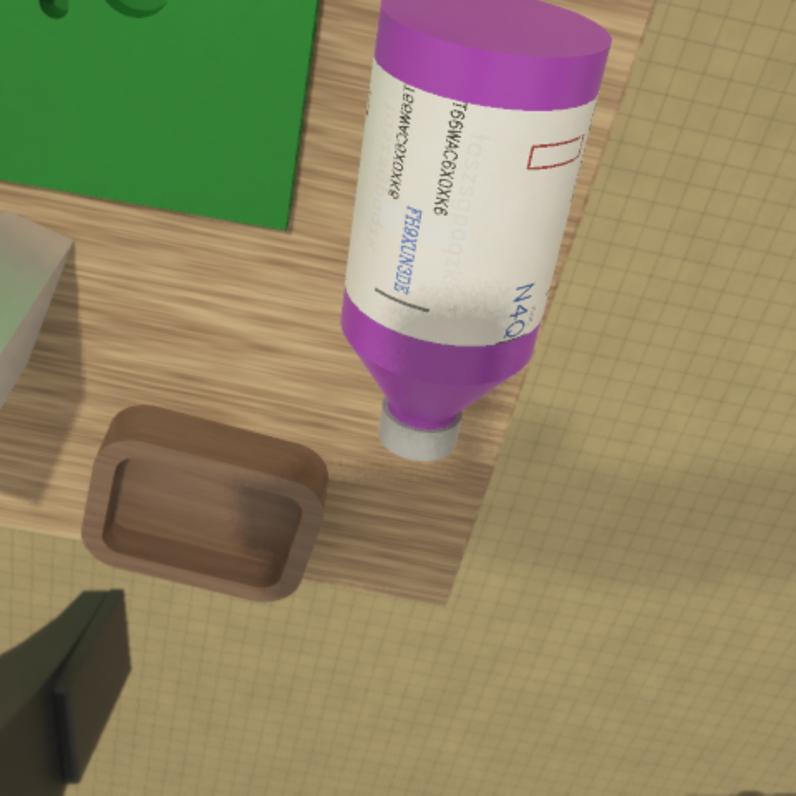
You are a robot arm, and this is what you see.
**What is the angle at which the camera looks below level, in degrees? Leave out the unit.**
56

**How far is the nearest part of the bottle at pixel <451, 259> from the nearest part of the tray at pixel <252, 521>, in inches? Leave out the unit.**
1.9

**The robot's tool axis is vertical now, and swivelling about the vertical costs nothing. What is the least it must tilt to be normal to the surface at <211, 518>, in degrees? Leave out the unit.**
0

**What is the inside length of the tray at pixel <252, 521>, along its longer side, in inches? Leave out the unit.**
3.1

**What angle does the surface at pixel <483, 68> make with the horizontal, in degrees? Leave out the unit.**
8

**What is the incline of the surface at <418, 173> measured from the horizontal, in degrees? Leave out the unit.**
29

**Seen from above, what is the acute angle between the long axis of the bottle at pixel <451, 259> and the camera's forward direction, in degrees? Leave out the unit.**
6

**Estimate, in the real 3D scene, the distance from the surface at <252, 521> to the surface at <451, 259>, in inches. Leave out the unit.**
7.4

